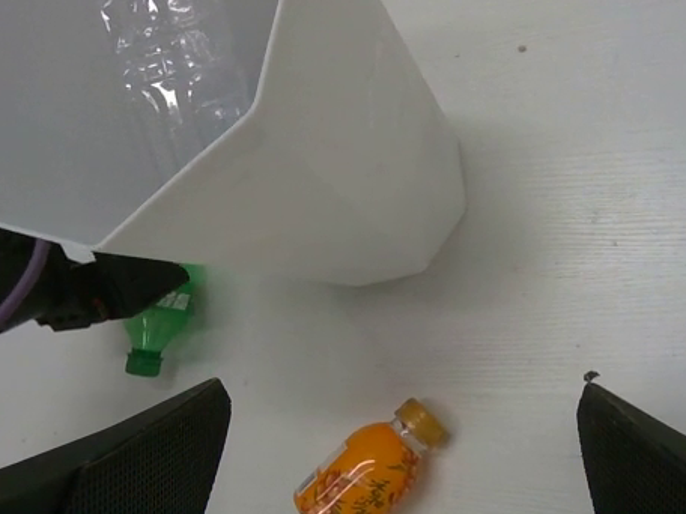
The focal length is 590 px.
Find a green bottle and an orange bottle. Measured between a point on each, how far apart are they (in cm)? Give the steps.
Green bottle: pixel (152, 329), depth ≈ 53.5 cm
Orange bottle: pixel (367, 477), depth ≈ 42.0 cm
Offset in the image plane ≈ 23.3 cm
Depth offset = 53.5 - 42.0 = 11.5 cm
Distance = sqrt(offset in the image plane^2 + depth offset^2) = sqrt(23.3^2 + 11.5^2) = 26.0 cm
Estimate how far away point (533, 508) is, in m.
0.436
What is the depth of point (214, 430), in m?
0.141
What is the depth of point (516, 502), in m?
0.440
